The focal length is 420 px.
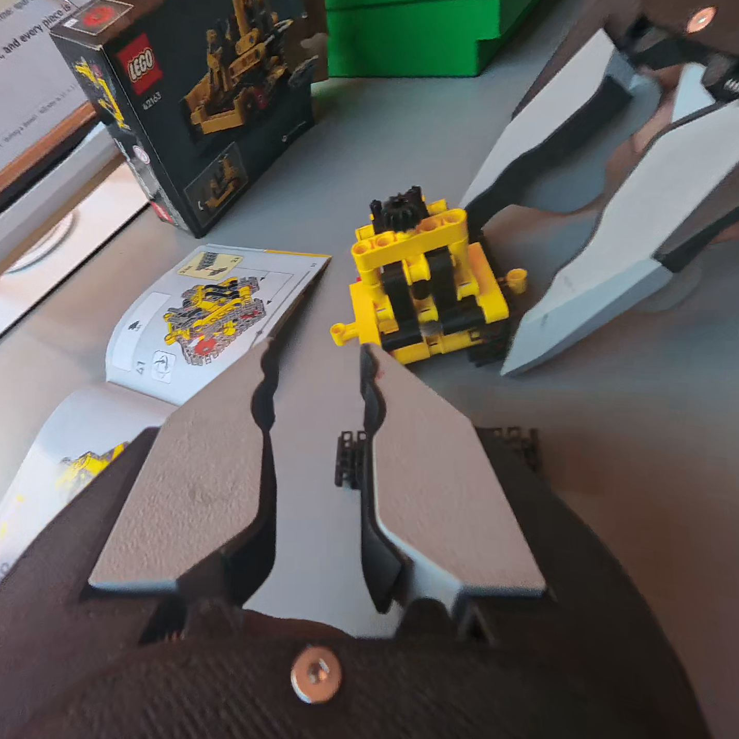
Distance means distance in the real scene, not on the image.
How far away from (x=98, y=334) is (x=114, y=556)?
0.249m

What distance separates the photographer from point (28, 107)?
0.236m

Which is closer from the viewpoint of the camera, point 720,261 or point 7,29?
point 720,261

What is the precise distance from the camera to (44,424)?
0.203 metres

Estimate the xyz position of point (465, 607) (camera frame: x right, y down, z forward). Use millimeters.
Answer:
(14, 36, 63)

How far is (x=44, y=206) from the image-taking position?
229mm

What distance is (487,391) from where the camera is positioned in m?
0.187

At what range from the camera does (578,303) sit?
0.154 meters

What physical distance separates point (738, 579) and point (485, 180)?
170 millimetres

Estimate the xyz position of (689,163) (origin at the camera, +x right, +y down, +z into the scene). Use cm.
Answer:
(9.1, -5.9, 13.5)

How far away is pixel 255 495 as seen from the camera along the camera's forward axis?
0.244 feet

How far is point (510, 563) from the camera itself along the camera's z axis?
0.068m

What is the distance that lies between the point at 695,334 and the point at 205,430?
0.193m

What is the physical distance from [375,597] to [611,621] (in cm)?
3.6

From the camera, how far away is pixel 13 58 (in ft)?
0.760

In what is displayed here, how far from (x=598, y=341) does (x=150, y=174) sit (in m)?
0.266

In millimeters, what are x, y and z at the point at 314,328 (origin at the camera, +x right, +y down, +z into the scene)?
(-32, -22, 226)

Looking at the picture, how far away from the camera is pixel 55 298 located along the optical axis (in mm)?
291

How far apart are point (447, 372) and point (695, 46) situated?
12.9 cm
